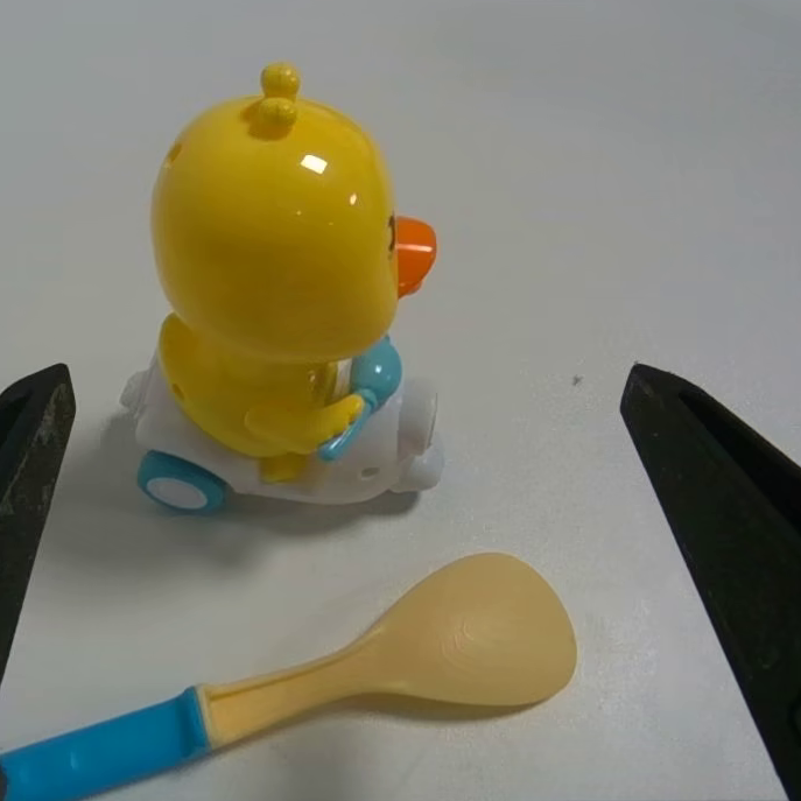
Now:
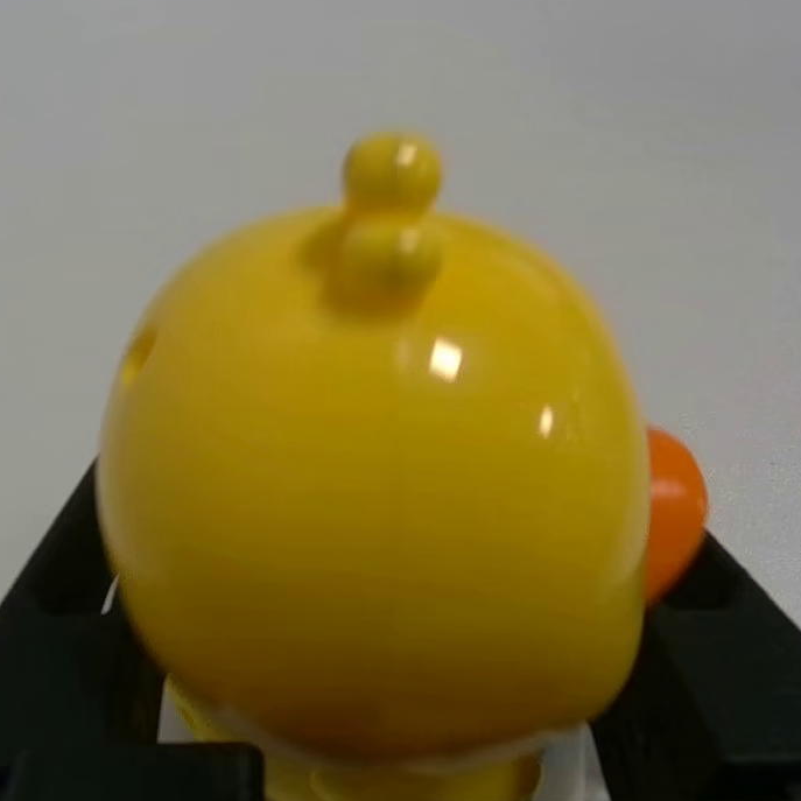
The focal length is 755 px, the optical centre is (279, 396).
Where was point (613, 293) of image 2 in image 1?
[408, 186]
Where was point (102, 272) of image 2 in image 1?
[37, 149]
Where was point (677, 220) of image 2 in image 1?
[465, 140]
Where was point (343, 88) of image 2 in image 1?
[237, 22]
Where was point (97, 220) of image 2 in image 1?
[34, 111]
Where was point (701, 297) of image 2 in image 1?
[468, 193]
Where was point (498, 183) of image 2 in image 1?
[342, 104]
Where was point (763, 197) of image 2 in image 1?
[529, 128]
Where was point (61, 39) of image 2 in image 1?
out of view
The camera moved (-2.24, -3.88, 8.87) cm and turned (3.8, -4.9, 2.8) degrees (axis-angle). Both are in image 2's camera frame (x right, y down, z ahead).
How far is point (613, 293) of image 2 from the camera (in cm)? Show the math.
Same point in image 1: (408, 186)
Lens distortion: small
With the camera's turn undone = (408, 186) rotated by (-3.8, 4.9, -2.8) degrees = (464, 228)
Parallax in x = 464 - 613 = -149 px
Pixels from centre = 464 - 279 = 185 px
Depth = (focal length * move right - pixels from centre * move ahead) / parallax = (755 * (-2.24) - 185 * 8.87) / (-149) = (-1691.2 - 1640.95) / (-149) = -3332.15 / (-149) = 22.4 cm
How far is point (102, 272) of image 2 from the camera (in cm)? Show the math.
Same point in image 1: (37, 149)
Lens distortion: small
With the camera's turn undone = (37, 149) rotated by (-3.8, 4.9, -2.8) degrees = (100, 218)
Parallax in y = 218 - 272 = -54 px
Pixels from centre = 218 - 396 = -178 px
Depth = (focal length * move down - pixels from centre * move ahead) / parallax = (755 * (-3.88) - (-178) * 8.87) / (-54) = (-2929.4 - (-1578.86)) / (-54) = -1350.54 / (-54) = 25.0 cm
